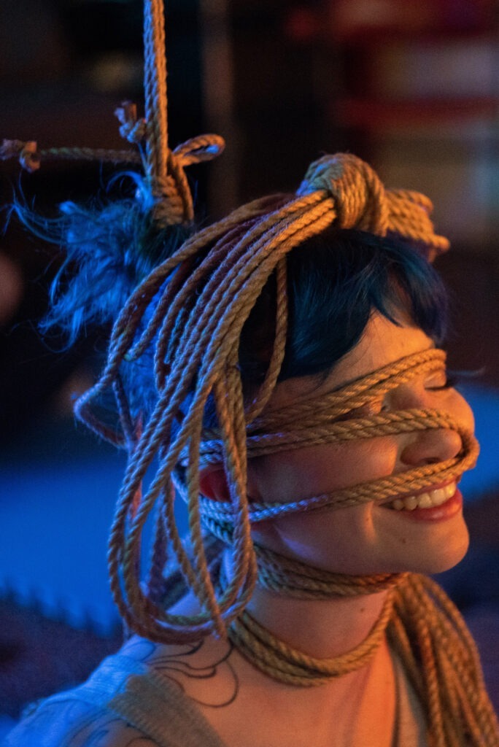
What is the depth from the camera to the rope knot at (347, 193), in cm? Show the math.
Edge pixels: (310, 165), (388, 223)
Actual span parallel to the image plane ≈ 5.9 cm
Span in the image = √((388 - 310)² + (223 - 165)²) = 97 px
Focal length ≈ 1760 px
Depth = focal length × actual span / span in the image = 1760 × 5.9 / 97 = 107.1 cm
